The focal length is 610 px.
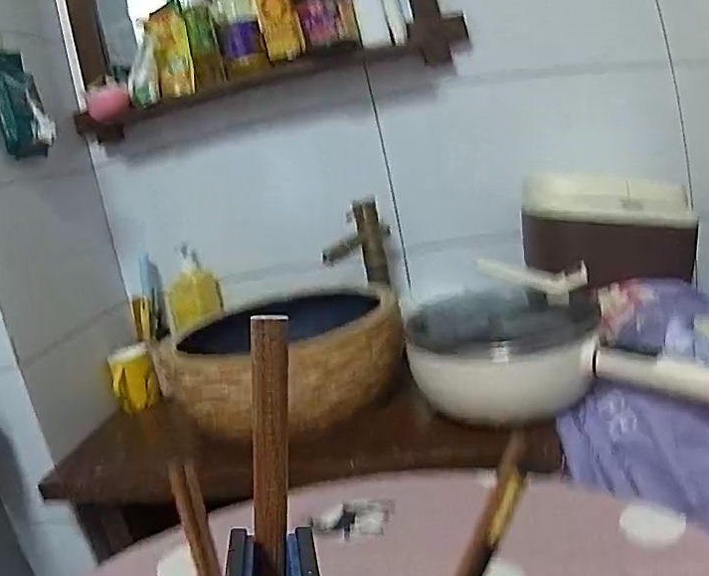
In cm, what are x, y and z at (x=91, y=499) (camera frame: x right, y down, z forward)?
(-40.4, 32.2, 84.3)

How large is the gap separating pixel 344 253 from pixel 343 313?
107 millimetres

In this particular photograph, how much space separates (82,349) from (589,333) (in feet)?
2.875

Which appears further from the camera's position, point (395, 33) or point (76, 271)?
point (76, 271)

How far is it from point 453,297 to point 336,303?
240 millimetres

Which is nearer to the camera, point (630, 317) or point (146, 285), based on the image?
point (630, 317)

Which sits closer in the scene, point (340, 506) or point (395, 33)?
point (340, 506)

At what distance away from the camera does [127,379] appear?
110.0 centimetres

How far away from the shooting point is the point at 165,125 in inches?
46.46

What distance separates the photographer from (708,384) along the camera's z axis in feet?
2.013

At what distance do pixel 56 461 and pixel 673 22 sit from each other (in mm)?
1419

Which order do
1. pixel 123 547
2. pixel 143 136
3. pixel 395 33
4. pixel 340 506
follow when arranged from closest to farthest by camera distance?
pixel 340 506
pixel 123 547
pixel 395 33
pixel 143 136

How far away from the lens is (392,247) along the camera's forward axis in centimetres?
118.6

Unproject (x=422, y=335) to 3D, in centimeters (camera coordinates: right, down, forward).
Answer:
(9.2, 6.3, 83.0)

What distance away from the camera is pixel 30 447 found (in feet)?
3.025

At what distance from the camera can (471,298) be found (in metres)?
0.931

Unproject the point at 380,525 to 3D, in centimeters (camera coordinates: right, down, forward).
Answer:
(3.2, 25.2, 62.1)

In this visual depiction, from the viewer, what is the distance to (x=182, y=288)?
46.26 inches

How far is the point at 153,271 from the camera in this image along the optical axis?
1.238 metres

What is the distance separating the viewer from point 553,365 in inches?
28.77

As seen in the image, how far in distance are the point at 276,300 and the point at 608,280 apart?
591 millimetres

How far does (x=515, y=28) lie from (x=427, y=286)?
536 mm

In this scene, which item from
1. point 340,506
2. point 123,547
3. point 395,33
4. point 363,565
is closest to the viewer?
point 363,565
